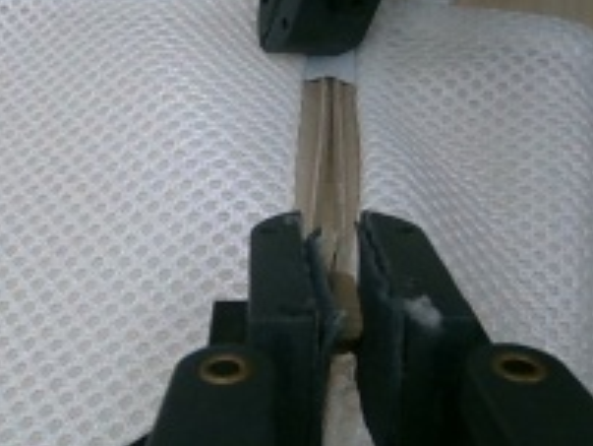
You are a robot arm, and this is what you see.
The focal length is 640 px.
The distance from the camera to pixel (137,22) exceeds that to pixel (210,432) by 11.5 cm.
Comparing how far the beige zipper at (331,146) and pixel (175,355) are from the camera, the nearer is pixel (175,355).
Behind pixel (151,311), at a greater camera distance, sits pixel (184,60), by 3.3 cm.
Looking through the camera, pixel (13,187) is about 15.6 cm away.
The distance of the beige zipper at (331,146) from pixel (264,282) is about 7.0 cm.
Measured in 3D, the distance from pixel (210,432) to pixel (175,355) is 6.8 cm.
The depth of pixel (264,282) is 8.8 cm.
